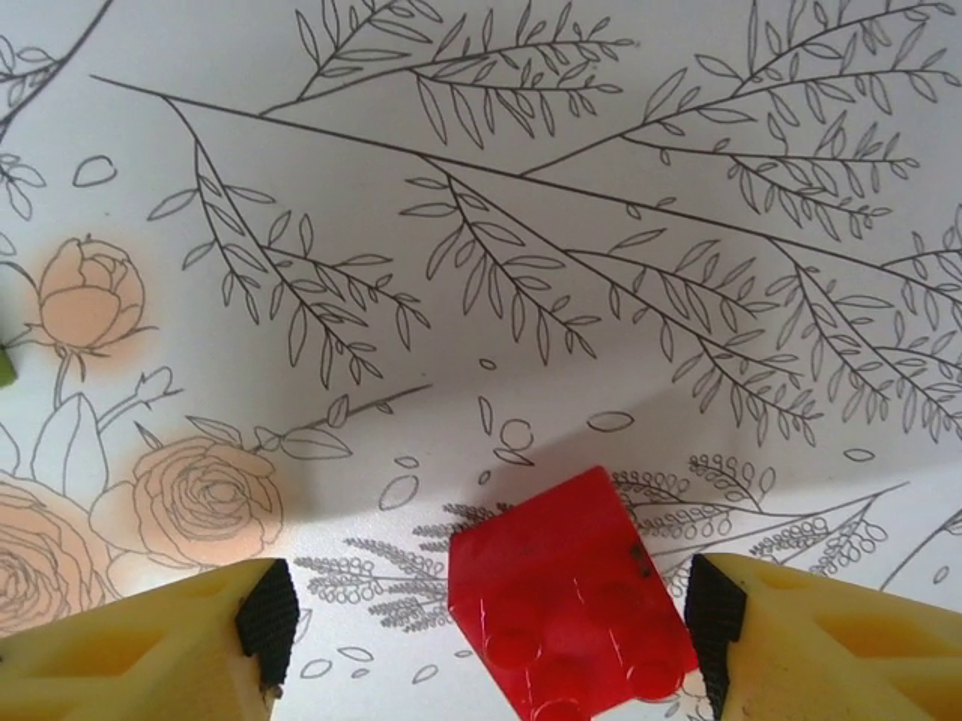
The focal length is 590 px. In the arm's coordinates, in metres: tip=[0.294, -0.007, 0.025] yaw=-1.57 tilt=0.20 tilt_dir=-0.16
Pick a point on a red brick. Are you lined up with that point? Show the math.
Red brick: pixel (570, 609)
Spot straight below the gripper: (492, 583)
Gap right in the picture ≈ 0.012 m
Gap up in the picture ≈ 0.000 m
Picture right, in the arm's axes = (cos(yaw), sin(yaw)) = (cos(-1.57), sin(-1.57)) = (0.001, -1.000)
Picture up, in the arm's axes = (-sin(yaw), cos(yaw)) = (1.000, 0.001)
Move = gap right × picture right + gap up × picture up = 0.012 × (0.001, -1.000) + 0.000 × (1.000, 0.001) = (0.000, -0.012) m
Target = tip + move = (0.294, -0.007) + (0.000, -0.012) = (0.294, -0.019) m
Distance to move = √(0.000² + (-0.012)²) = 0.012 m
Lined up (within 0.02 m)? 0.012 < 0.02, so yes
